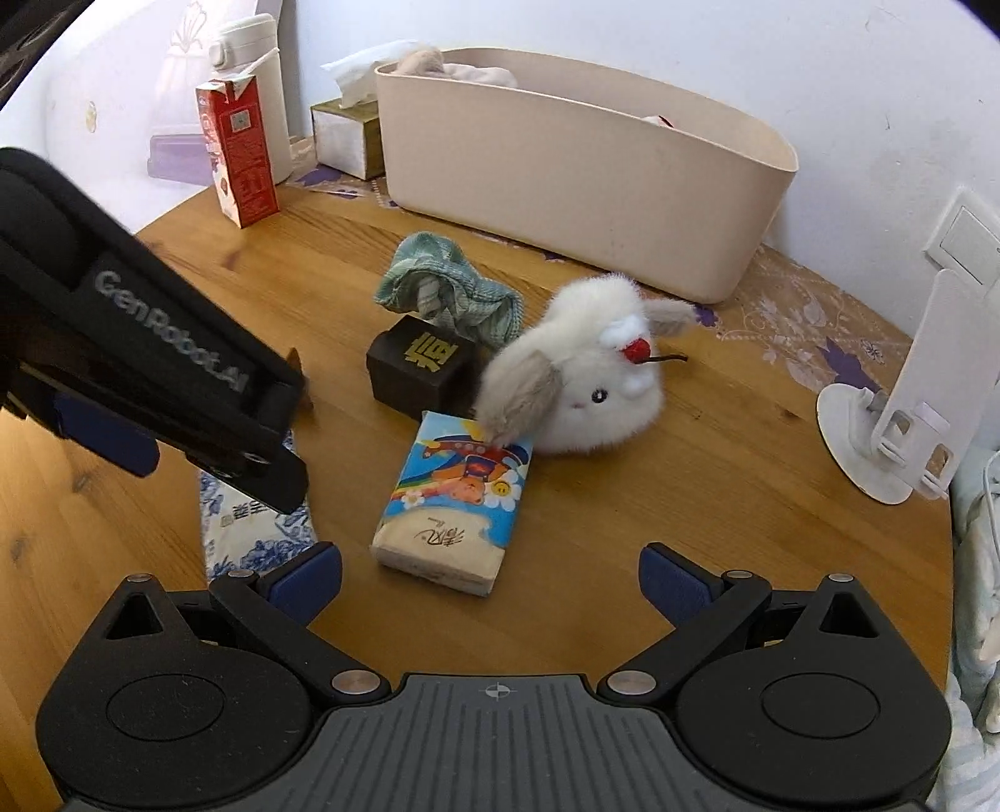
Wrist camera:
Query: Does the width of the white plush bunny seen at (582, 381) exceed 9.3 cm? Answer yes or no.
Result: no
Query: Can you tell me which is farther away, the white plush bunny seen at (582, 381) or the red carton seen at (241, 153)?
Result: the red carton
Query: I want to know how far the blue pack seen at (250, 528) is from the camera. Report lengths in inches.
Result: ~7.0 in
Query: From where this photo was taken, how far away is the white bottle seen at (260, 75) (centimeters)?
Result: ~25.6 cm
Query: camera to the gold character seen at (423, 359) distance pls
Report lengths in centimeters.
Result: ~20.0 cm
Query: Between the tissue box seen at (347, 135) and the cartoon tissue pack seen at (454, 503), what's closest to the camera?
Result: the cartoon tissue pack
